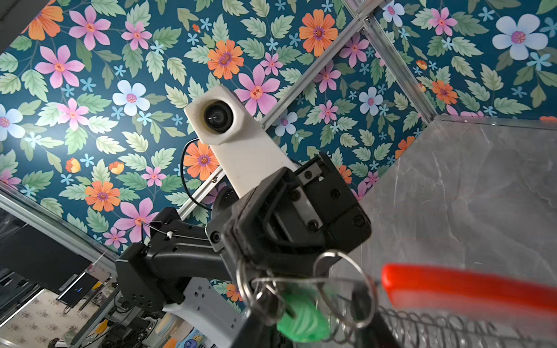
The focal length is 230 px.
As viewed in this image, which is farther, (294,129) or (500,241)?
(294,129)

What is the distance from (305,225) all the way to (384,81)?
73.5cm

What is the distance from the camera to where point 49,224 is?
0.74 m

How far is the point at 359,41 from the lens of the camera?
0.69m

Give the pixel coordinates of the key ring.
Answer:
(373,306)

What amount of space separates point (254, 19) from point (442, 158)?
64.0cm

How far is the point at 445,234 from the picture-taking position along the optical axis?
0.43 meters

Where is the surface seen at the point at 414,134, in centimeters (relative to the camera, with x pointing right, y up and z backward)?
(49.2, 13.4, -77.0)

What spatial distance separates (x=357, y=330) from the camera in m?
0.07

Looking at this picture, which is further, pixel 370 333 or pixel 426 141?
pixel 426 141

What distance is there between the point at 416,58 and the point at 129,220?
0.99 m

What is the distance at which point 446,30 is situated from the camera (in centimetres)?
46.7

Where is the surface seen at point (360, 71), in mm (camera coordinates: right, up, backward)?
(269, 313, -710)

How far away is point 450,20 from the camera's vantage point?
0.44m

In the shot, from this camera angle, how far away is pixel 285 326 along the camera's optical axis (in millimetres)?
82

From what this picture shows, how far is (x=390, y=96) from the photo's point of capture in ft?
2.41

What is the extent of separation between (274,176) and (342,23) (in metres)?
0.71

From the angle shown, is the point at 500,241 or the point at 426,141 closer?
the point at 500,241
